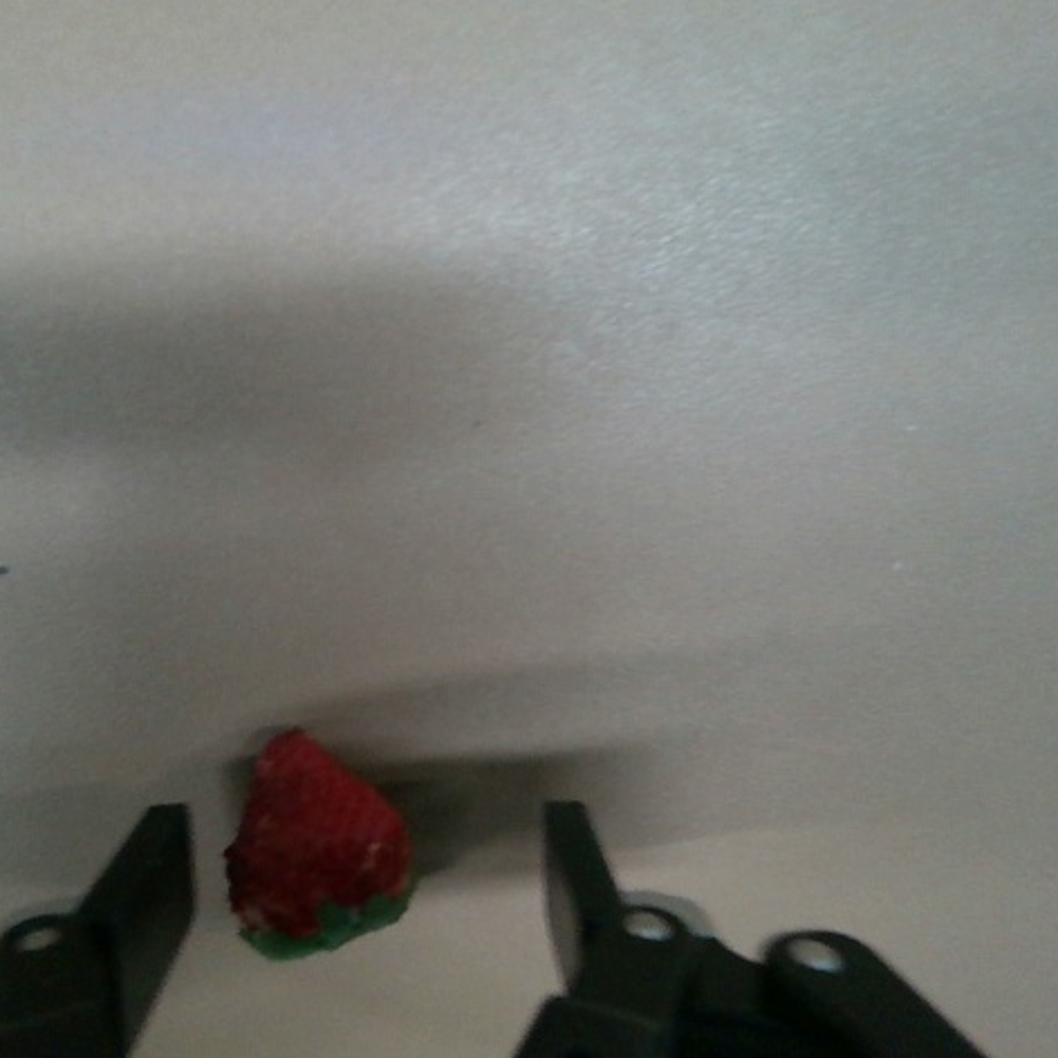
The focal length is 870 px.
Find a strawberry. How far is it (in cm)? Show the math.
Pixel: (317, 861)
Opposite edges: (246, 940), (369, 785)
Size in the image = √((369 − 246)² + (940 − 785)²) = 198 px
True size ≈ 3.2 cm
Depth = focal length × true size / size in the image = 870 × 3.2 / 198 = 14.1 cm
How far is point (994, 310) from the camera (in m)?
0.14
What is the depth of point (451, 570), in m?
0.15
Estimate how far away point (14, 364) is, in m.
0.14
